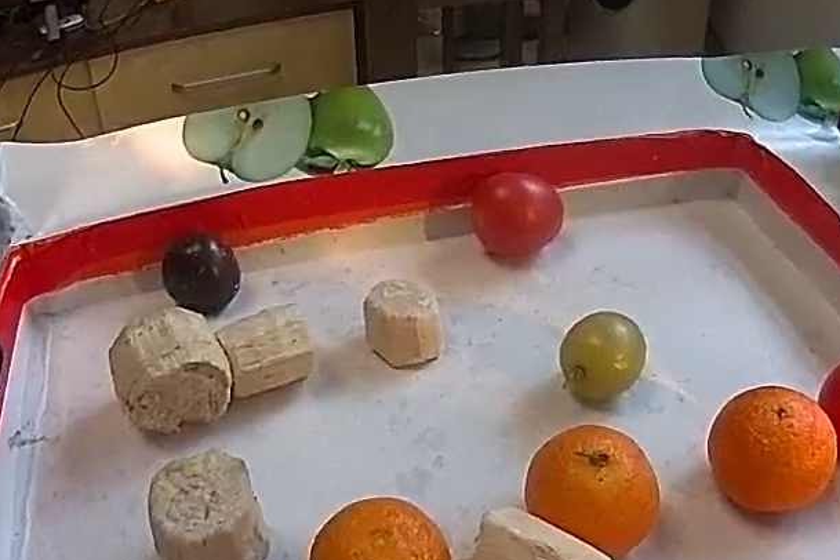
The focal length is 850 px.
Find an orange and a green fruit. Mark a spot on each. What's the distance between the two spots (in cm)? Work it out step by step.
Orange: at (588, 482), depth ≈ 20.7 cm
Green fruit: at (603, 351), depth ≈ 25.3 cm
Difference in the image plane ≈ 3.4 cm
Depth difference = 25.3 - 20.7 = 4.6 cm
Total distance = √(difference in the image plane² + depth difference²) = √(3.4² + 4.6²) = 5.7 cm
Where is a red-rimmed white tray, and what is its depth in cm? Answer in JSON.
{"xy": [694, 233], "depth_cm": 33.5}
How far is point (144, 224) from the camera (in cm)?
28.4
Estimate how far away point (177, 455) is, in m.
0.241
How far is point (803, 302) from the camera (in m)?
0.307
